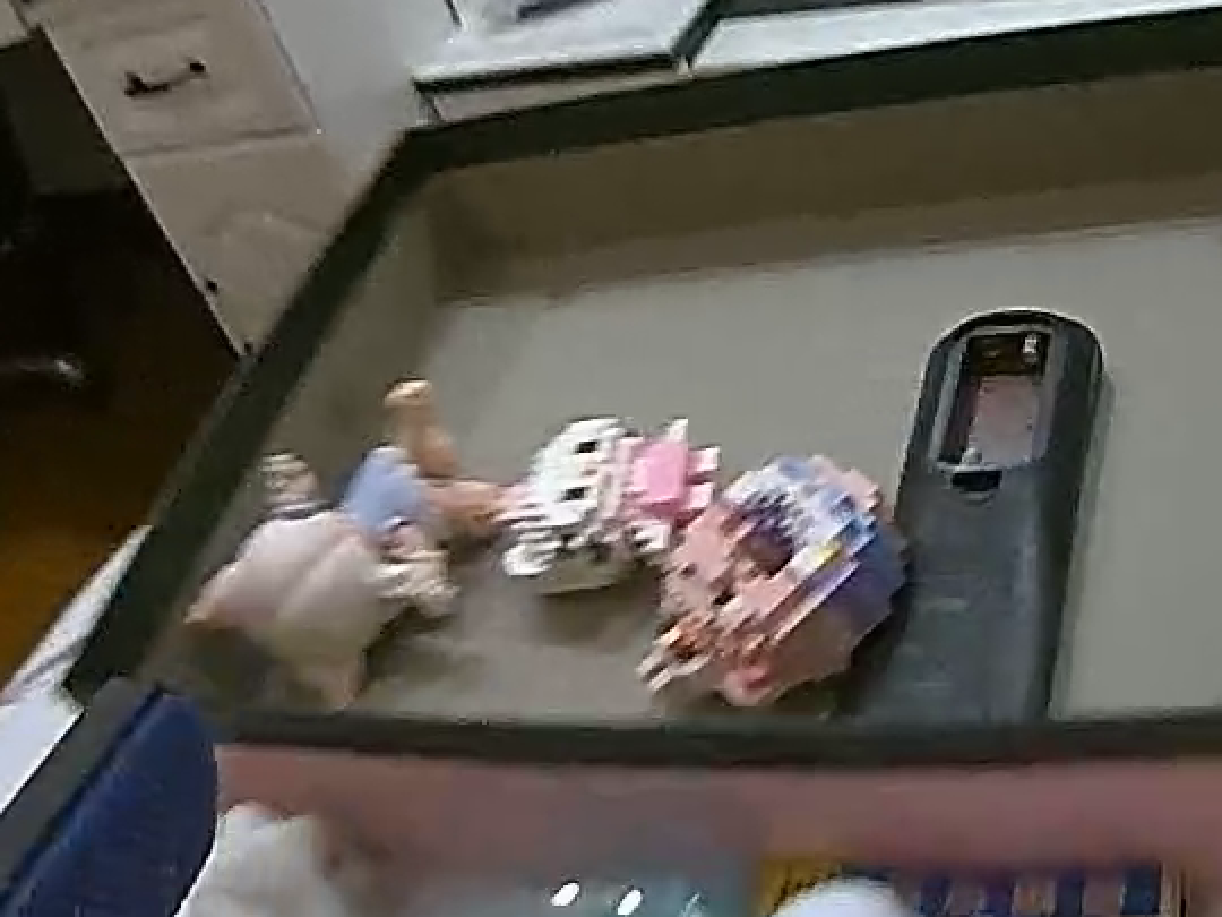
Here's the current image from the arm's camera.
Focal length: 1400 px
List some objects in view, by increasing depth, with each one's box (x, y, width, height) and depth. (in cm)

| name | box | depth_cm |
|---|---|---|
| pink toy figurine | [640, 457, 265, 252] | 28.5 |
| black handheld device | [846, 310, 258, 417] | 30.8 |
| pink toy figurine | [188, 507, 267, 202] | 31.9 |

